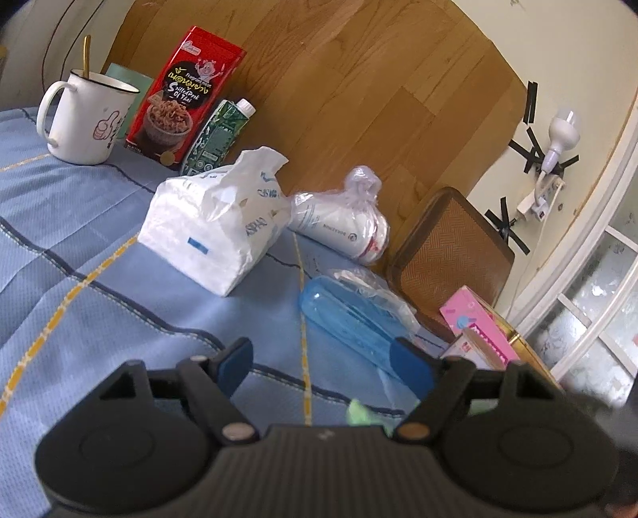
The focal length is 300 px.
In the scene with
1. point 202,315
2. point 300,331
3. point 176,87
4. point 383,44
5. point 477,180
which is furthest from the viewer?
point 477,180

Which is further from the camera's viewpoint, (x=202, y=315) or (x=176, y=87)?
(x=176, y=87)

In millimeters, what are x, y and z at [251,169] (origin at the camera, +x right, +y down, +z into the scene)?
(-59, -82, 220)

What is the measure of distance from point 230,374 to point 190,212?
124mm

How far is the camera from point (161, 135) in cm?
31.0

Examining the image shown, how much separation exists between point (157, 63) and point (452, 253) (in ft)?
2.21

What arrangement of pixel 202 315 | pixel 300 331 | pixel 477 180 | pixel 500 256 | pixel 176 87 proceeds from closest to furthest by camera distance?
pixel 202 315, pixel 300 331, pixel 176 87, pixel 477 180, pixel 500 256

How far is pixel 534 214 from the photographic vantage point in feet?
1.90

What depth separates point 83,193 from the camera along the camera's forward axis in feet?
0.59

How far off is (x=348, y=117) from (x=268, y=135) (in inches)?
5.60

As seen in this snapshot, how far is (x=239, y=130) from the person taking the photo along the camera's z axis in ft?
1.15

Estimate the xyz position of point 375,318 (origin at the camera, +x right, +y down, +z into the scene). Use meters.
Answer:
(0.045, 0.040, 0.262)

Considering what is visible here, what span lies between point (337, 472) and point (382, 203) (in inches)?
21.58

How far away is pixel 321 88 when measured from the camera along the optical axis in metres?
0.43

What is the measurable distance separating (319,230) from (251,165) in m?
0.24

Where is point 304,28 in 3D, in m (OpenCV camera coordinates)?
(-0.035, -0.404, 0.365)

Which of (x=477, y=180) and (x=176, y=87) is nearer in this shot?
(x=176, y=87)

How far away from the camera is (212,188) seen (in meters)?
0.18

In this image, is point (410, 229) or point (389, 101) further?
point (410, 229)

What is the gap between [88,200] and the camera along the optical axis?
179 millimetres

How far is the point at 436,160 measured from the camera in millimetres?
525

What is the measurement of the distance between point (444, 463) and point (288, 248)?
33.3 cm

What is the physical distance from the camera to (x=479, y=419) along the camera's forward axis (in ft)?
0.19
